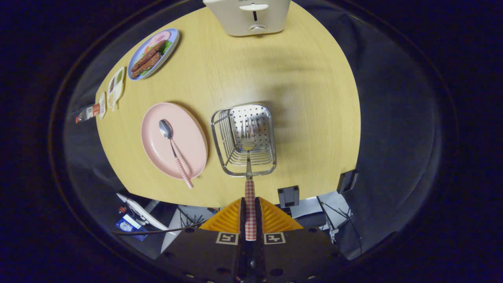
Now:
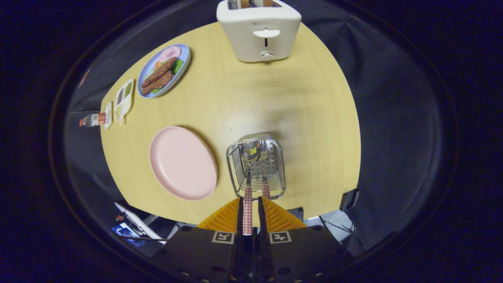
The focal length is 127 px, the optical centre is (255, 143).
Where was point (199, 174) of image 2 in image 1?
[189, 151]
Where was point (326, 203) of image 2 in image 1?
[323, 183]
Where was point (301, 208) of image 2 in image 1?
[296, 187]
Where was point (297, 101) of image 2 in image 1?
[291, 72]
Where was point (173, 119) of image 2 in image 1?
[162, 96]
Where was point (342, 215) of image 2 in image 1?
[339, 197]
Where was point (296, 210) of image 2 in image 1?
[291, 189]
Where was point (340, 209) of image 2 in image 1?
[337, 191]
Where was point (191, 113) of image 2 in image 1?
[180, 89]
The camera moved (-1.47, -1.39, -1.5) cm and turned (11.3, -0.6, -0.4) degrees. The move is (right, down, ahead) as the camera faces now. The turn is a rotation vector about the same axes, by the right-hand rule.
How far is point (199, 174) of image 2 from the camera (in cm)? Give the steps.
In image 1: (189, 151)
Lens distortion: too large to triangulate
Depth ≈ 26.9 cm
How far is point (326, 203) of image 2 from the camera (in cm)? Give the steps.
In image 1: (323, 183)
Lens distortion: too large to triangulate
Depth ≈ 26.4 cm
